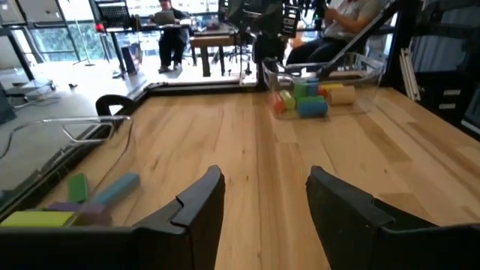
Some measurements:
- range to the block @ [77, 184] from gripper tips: 36.8 centimeters
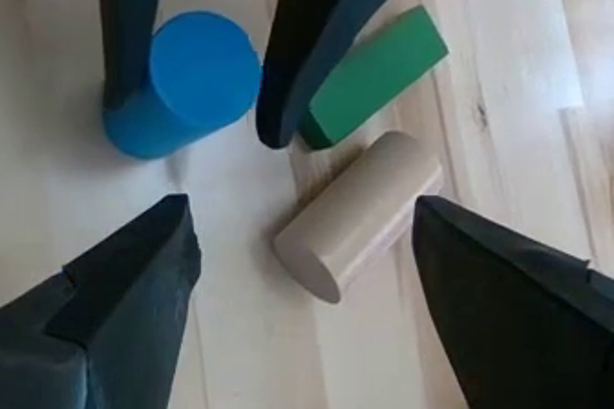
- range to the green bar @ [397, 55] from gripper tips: 13.9 centimeters
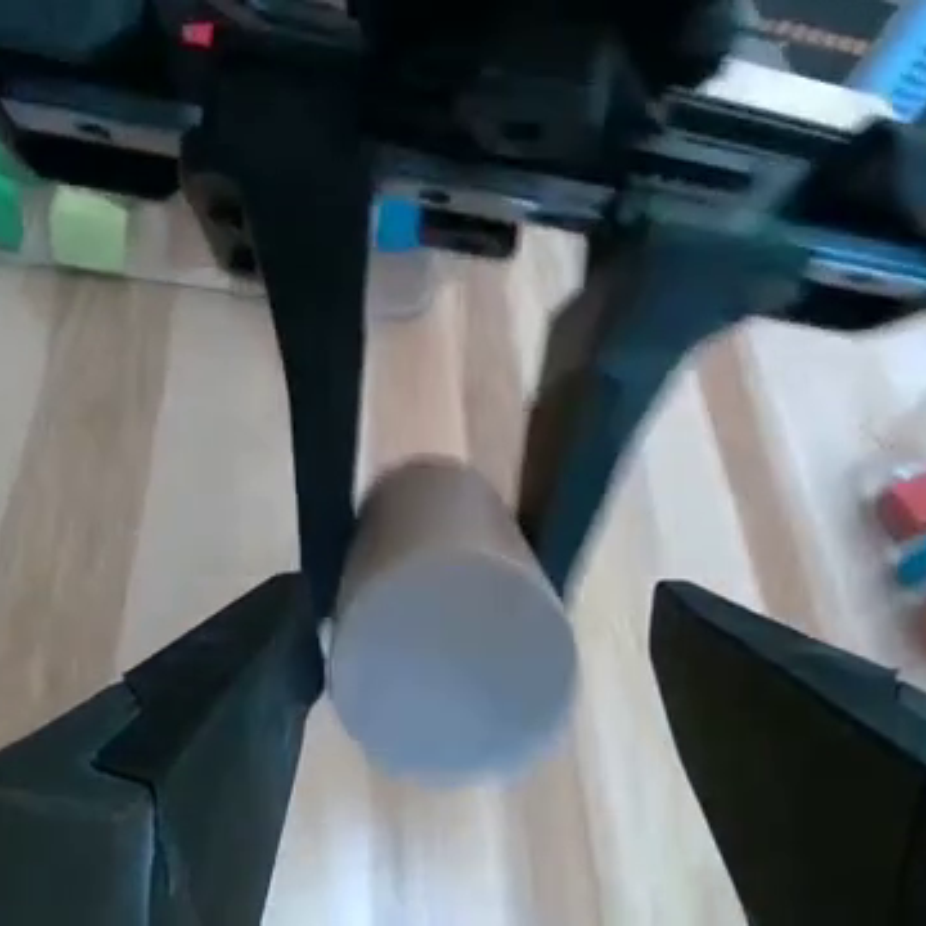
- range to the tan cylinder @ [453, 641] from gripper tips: 0.8 centimeters
